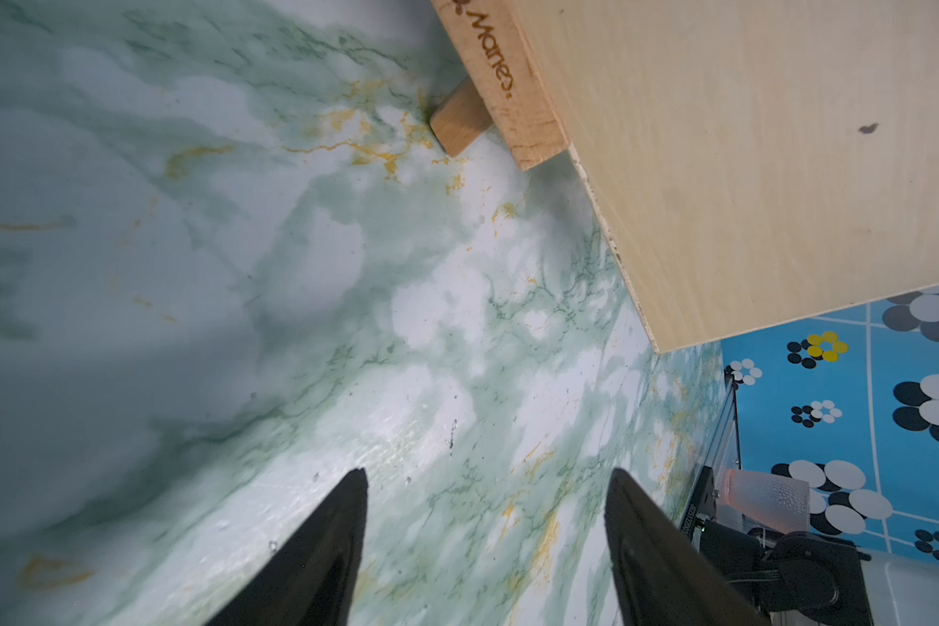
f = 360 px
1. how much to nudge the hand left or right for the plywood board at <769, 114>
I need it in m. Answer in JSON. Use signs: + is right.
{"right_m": 0.105}
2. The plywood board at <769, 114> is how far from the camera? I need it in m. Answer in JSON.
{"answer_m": 0.131}
